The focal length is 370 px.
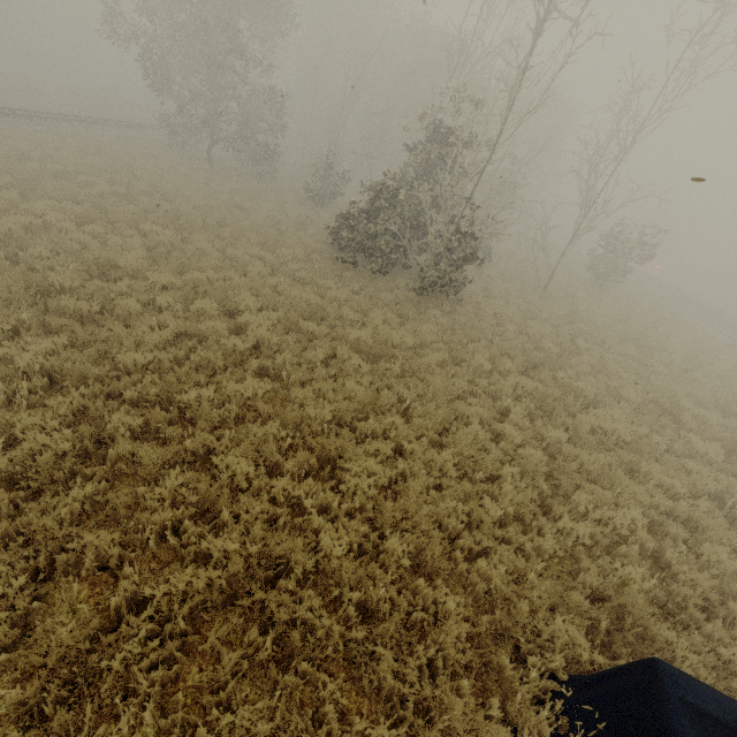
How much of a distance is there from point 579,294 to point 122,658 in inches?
968

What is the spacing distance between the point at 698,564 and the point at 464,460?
13.8 feet

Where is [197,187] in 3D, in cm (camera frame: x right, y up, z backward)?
(-895, 949, -1928)

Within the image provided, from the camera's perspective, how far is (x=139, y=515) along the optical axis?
4488mm

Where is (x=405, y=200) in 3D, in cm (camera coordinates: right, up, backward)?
(153, 685, -1507)

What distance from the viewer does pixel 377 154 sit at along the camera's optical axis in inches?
1245

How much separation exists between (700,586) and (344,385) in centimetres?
695

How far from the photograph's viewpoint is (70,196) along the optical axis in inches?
524

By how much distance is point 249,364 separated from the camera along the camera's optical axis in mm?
7836

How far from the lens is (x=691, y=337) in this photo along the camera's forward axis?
20062 millimetres

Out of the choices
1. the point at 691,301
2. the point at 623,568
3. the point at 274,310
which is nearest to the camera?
the point at 623,568

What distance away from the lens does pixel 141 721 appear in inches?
130

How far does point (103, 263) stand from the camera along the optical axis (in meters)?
9.61

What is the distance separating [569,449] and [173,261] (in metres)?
11.6

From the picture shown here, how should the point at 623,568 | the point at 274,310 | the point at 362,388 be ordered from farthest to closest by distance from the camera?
the point at 274,310, the point at 362,388, the point at 623,568

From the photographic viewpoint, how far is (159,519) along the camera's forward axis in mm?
4566

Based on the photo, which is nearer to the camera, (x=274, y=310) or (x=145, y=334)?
(x=145, y=334)

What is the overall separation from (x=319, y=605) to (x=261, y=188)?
26222 mm

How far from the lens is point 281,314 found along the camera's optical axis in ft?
32.1

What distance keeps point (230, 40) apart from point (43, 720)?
26.6 meters

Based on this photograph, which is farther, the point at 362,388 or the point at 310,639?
the point at 362,388

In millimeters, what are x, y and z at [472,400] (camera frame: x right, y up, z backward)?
(2461, -748, -8703)
